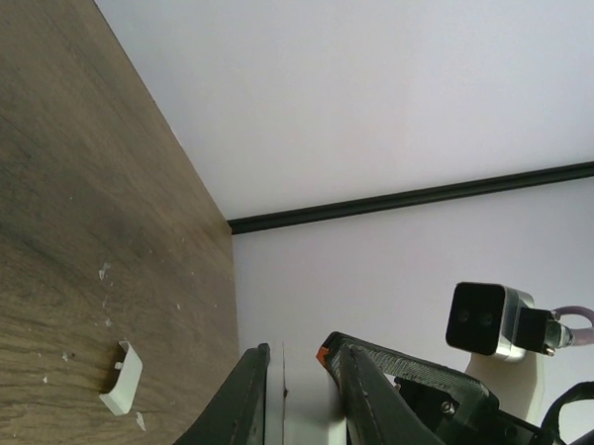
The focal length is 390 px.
Looking through the camera, the spot at (85,207) is about 338 millimetres away.
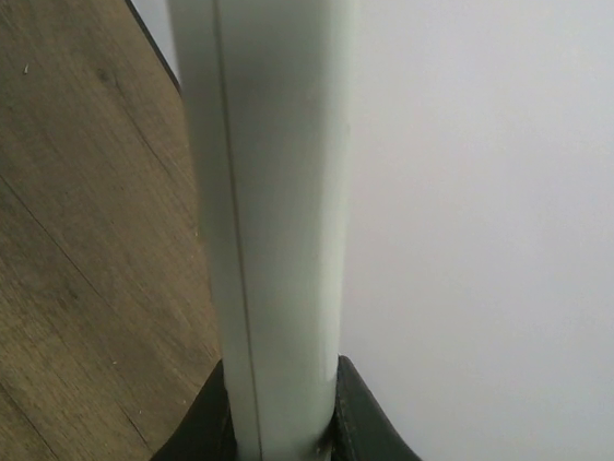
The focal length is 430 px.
Looking through the camera, the spot at (437,91) is about 421 millimetres away.
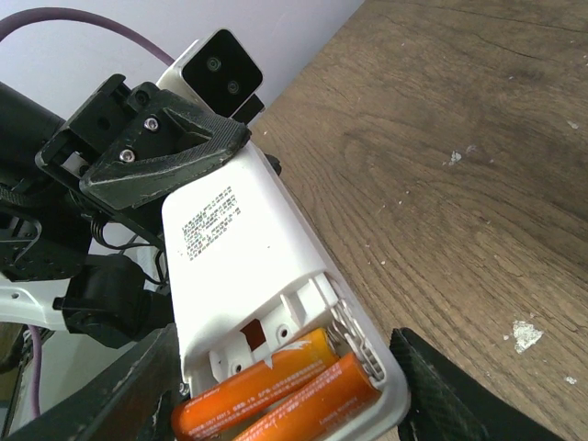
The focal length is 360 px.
Looking through the camera, the spot at (517,152) is about 290 millimetres away.
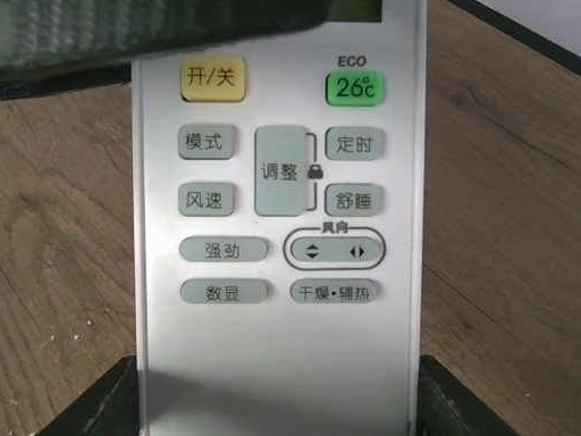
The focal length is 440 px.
Looking through the camera, the spot at (460,123) is about 359 millimetres away.
